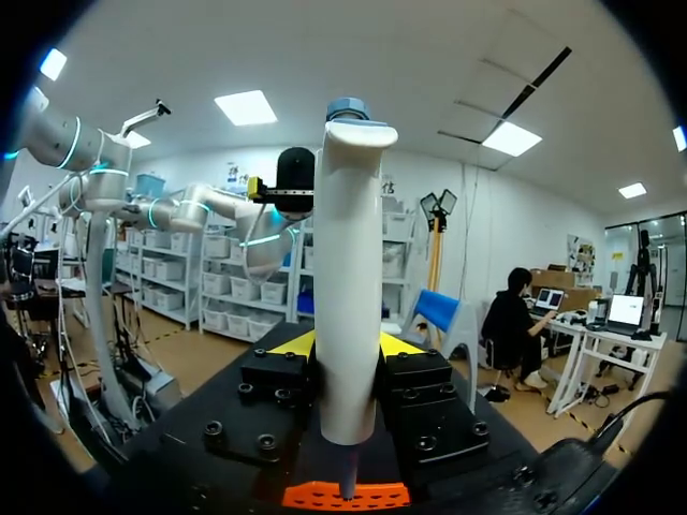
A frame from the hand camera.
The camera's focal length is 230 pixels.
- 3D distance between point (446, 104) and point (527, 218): 230 centimeters
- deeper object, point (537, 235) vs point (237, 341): point (537, 235)
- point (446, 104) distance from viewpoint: 172 centimeters
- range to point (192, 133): 241 centimeters
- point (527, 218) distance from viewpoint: 271 centimeters
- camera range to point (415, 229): 225 centimeters
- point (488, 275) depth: 267 centimeters
